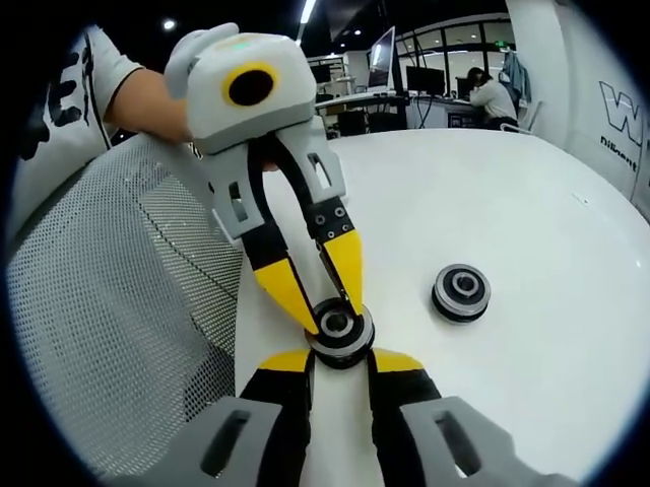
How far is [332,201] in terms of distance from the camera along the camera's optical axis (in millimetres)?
120

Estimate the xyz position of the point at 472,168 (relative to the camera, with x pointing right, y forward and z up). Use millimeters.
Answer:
(240, 299, 140)

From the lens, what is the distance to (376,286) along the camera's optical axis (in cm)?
16.1

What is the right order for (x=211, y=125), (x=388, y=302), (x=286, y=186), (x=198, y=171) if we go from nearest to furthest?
1. (x=211, y=125)
2. (x=388, y=302)
3. (x=198, y=171)
4. (x=286, y=186)

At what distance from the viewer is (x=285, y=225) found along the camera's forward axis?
246 mm

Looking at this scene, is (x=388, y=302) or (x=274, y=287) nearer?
(x=274, y=287)

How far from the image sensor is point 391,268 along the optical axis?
171 mm

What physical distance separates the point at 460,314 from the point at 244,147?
6.53 inches

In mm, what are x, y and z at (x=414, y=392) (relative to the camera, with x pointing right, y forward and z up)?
(29, 61, -52)

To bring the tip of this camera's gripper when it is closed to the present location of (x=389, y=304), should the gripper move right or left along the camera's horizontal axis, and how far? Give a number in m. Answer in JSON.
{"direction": "right", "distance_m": 0.035}

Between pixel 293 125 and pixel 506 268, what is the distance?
20.0cm

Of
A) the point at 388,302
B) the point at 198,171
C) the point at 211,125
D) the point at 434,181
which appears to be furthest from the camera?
the point at 434,181

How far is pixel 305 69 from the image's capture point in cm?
7.7

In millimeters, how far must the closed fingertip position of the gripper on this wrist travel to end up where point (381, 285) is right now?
58

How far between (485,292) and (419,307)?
0.049 metres

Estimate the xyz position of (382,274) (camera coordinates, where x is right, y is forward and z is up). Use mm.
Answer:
(38, 168, -20)

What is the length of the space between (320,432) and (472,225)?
22.6 cm

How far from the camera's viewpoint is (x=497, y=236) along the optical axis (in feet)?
0.571

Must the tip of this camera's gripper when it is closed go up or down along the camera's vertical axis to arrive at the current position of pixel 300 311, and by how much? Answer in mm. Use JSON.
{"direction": "up", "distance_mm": 28}

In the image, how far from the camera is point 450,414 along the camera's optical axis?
0.141 feet

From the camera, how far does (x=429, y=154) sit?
14.32 inches

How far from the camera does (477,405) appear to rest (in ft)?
0.256

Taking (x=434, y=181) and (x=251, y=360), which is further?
(x=434, y=181)

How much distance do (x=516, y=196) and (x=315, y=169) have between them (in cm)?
29.6

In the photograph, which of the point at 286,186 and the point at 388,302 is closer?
the point at 388,302

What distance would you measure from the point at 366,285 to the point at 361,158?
0.298 meters

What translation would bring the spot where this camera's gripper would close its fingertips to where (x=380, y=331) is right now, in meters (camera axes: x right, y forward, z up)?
(0.026, 0.007, 0.008)
